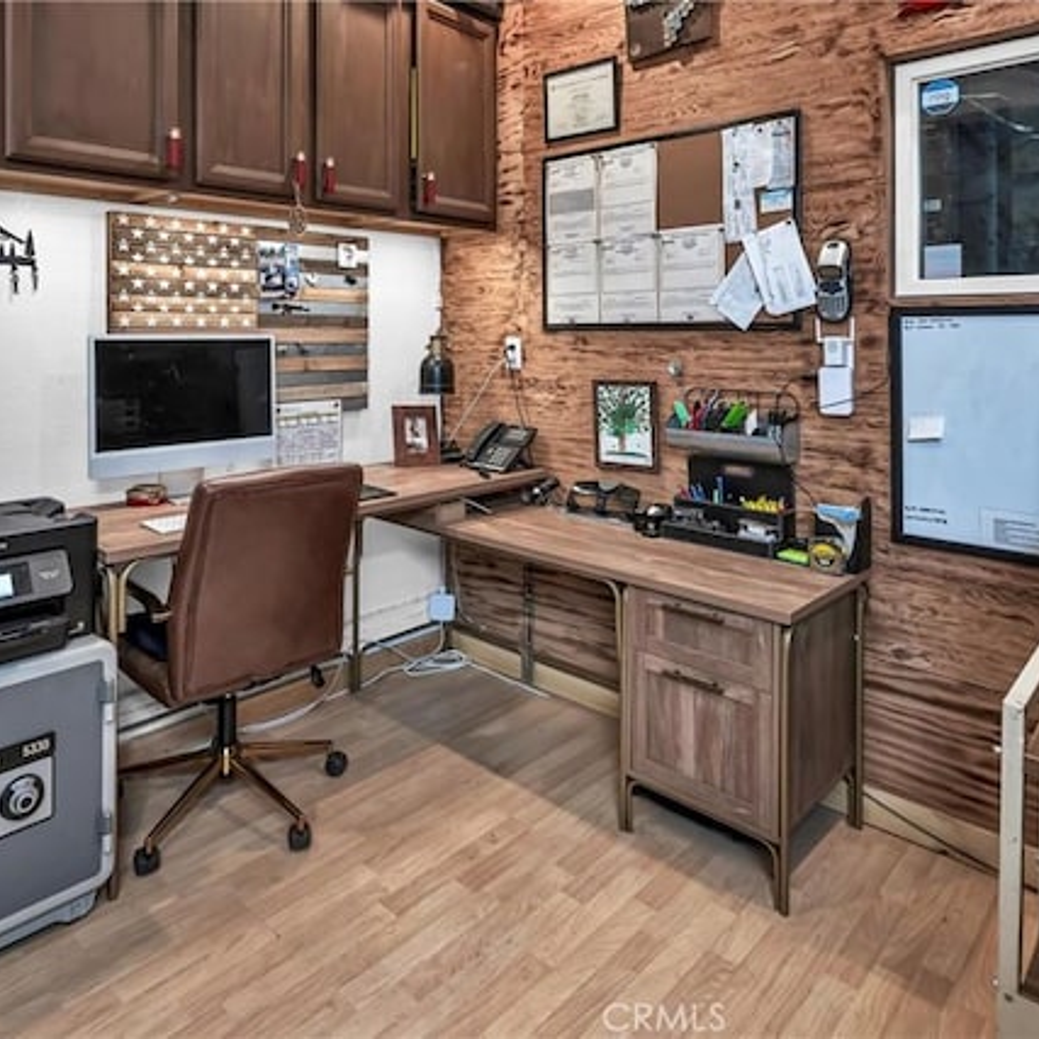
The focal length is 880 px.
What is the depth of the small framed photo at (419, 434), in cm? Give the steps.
Edges: (416, 402), (416, 466)
True size across the view ≈ 25.0 cm
Apparent size = 466 - 402 = 64 px
Depth = focal length · true size / apparent size = 880 · 25.0 / 64 = 343.8 cm
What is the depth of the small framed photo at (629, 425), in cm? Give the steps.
Edges: (625, 380), (625, 468)
True size across the view ≈ 30.8 cm
Apparent size = 468 - 380 = 88 px
Depth = focal length · true size / apparent size = 880 · 30.8 / 88 = 308.0 cm
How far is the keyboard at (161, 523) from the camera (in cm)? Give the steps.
Edges: (141, 525), (186, 518)
True size across the view ≈ 12.8 cm
Apparent size = √((186 - 141)² + (525 - 518)²) = 46 px
Depth = focal length · true size / apparent size = 880 · 12.8 / 46 = 244.9 cm
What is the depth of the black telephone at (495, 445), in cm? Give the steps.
Edges: (464, 455), (528, 455)
True size across the view ≈ 24.8 cm
Apparent size = 528 - 464 = 64 px
Depth = focal length · true size / apparent size = 880 · 24.8 / 64 = 341.0 cm
